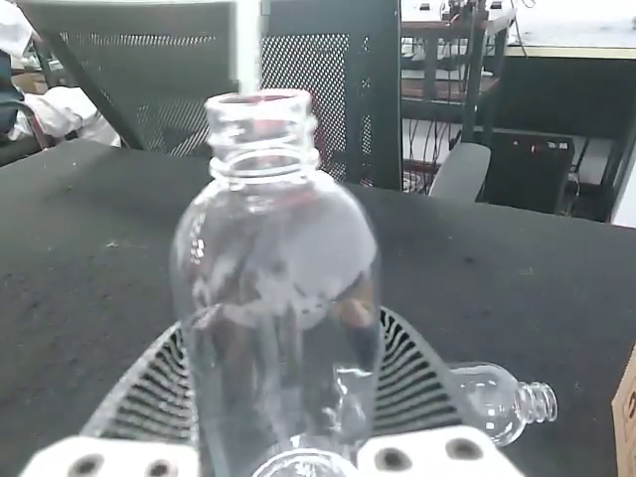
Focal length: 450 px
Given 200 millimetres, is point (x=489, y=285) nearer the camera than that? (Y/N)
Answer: N
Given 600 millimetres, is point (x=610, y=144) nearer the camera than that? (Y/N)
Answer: N
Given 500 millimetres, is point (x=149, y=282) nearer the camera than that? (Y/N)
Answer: Y
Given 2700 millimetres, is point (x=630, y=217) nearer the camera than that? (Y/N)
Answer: Y
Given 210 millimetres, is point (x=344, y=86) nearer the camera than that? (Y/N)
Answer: N
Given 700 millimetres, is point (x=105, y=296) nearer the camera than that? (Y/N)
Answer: Y
